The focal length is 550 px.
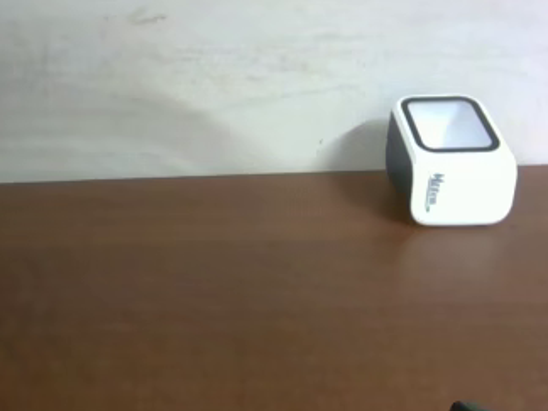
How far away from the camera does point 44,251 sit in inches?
18.40

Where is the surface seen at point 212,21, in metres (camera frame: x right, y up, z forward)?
(-0.065, 0.187, 0.568)

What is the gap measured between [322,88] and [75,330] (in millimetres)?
372

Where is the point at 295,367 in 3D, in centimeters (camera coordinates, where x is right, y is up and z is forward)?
(1.3, -10.4, 35.5)

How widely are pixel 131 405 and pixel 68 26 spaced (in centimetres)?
40.6

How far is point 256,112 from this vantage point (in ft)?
2.013

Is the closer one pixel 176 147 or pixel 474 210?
pixel 474 210

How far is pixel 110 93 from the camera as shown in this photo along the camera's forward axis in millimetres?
584

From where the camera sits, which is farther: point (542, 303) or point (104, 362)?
point (542, 303)

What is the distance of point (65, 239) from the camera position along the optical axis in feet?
1.600

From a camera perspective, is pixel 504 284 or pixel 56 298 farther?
pixel 504 284

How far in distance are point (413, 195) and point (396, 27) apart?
0.608 ft

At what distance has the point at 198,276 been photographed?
0.445m

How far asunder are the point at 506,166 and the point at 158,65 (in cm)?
34.6

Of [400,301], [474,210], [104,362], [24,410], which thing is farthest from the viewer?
[474,210]

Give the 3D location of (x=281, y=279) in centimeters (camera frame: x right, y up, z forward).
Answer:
(0.4, -6.0, 44.5)

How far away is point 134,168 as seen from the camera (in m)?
0.622

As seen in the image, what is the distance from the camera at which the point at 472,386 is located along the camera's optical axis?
350 millimetres

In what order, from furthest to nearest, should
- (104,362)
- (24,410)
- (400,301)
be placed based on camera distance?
(400,301)
(104,362)
(24,410)

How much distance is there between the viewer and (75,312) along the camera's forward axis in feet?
1.285

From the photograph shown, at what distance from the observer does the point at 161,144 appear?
2.017 ft

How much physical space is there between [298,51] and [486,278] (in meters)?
0.290

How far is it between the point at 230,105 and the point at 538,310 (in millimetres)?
349
